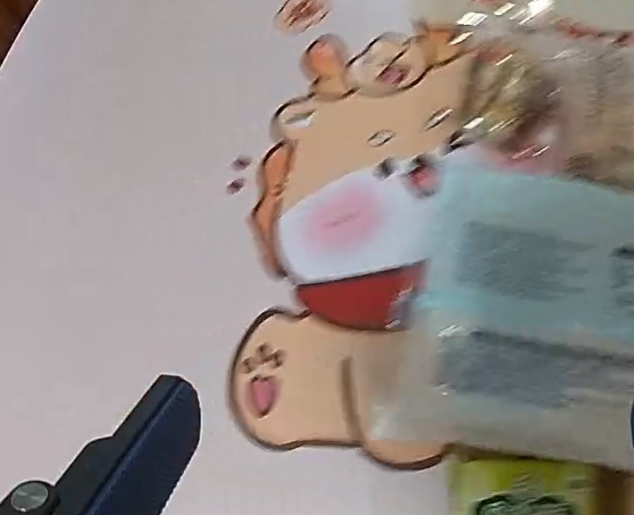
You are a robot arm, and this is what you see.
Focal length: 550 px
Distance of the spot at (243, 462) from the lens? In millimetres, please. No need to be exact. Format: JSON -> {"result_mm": 250}
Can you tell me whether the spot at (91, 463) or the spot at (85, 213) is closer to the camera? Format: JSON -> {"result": "spot at (91, 463)"}
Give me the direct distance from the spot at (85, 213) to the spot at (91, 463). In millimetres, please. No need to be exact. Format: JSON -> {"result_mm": 271}
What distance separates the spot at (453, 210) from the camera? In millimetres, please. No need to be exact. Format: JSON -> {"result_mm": 236}
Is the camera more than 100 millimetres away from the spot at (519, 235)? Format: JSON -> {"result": true}
